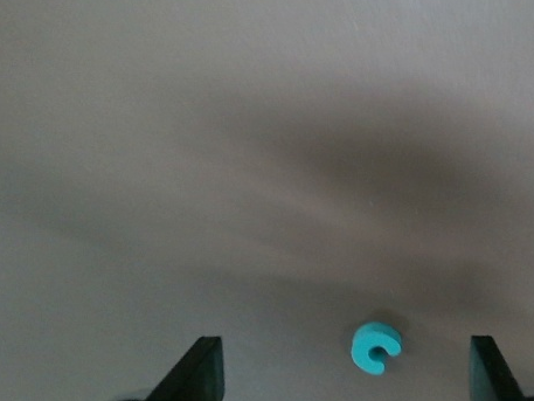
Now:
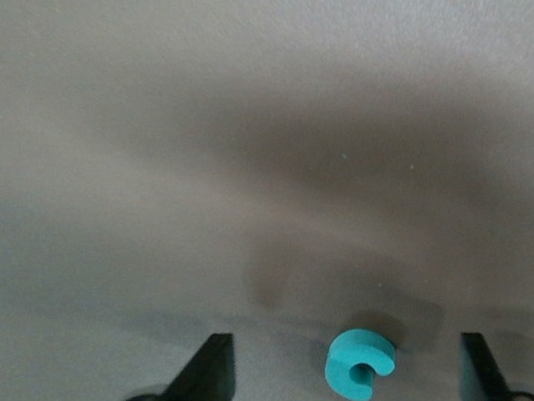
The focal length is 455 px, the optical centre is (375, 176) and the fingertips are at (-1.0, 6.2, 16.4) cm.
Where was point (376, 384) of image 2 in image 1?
[388, 361]
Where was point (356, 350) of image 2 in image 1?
[372, 337]
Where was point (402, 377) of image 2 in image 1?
[410, 354]
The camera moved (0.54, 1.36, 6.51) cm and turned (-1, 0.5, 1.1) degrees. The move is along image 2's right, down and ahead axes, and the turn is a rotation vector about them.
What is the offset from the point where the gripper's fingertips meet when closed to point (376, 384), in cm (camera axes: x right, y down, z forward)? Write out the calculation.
Match in image 1: (388, 361)
Lens distortion: small
Corrected for the turn = (388, 361) rotated by (1, -0.5, -1.1) degrees = (387, 352)
Shift in y = 352 - 384 = -32 px
Pixels from centre = 352 - 176 = 176 px
Depth = (focal length * move down - pixels from centre * move ahead) / shift = (455 * 1.36 - 176 * 6.51) / (-32) = (618.8 - 1145.76) / (-32) = -526.96 / (-32) = 16.5 cm
Right of the camera = (x - centre x) * depth / focal length = (376 - 375) * 16.5 / 455 = 0.0 cm
Down from the camera = (y - centre y) * depth / focal length = (384 - 176) * 16.5 / 455 = 7.5 cm
From the fingertips = (right, down, depth) - fingertips = (0.0, 7.5, 16.5) - (-1.0, 6.2, 16.4) = (1.0, 1.3, 0.1) cm
Between the fingers? maybe
